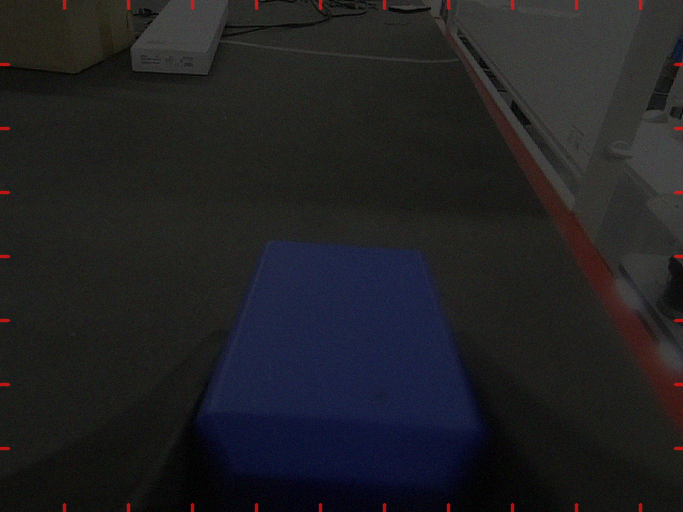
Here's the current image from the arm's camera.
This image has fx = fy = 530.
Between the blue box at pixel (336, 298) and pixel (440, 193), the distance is 59.1 centimeters.
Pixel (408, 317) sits 11.0 centimeters from the camera.
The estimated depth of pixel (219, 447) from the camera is 8.5 centimeters.
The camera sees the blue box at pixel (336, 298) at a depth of 11.3 centimeters.
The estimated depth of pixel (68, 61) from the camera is 95.4 centimeters.
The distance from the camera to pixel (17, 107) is 81.8 centimeters.
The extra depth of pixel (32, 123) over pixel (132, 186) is 12.9 centimeters.
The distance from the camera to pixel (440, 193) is 68.5 centimeters.
